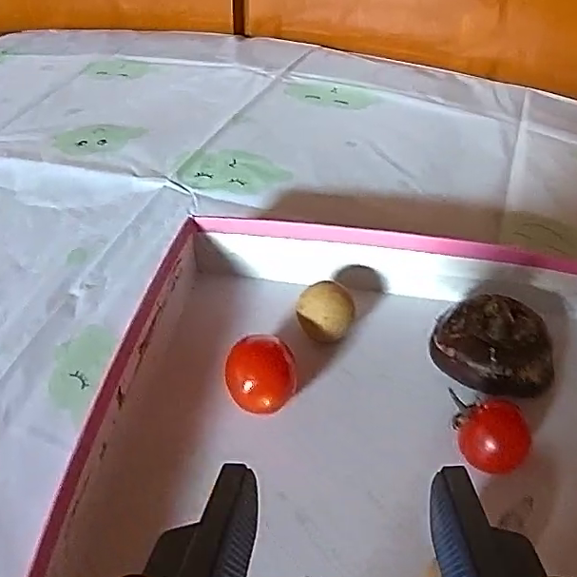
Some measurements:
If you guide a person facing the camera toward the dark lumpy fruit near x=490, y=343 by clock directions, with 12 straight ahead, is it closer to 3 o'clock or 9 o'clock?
9 o'clock
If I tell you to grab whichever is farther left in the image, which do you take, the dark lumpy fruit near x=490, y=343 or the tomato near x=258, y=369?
the tomato
